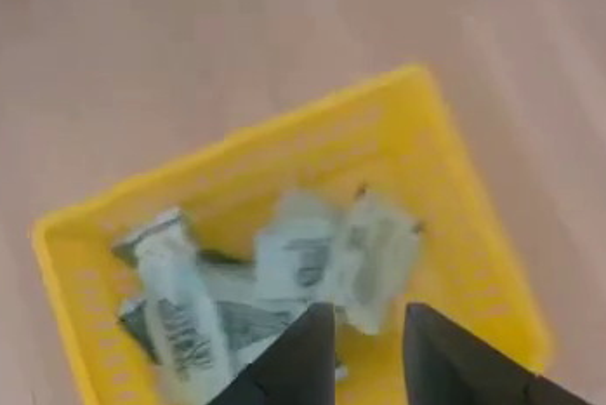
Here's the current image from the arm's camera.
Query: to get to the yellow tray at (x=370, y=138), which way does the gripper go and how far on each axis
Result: Go 1.5 cm right, 1.6 cm up and 13.2 cm forward.
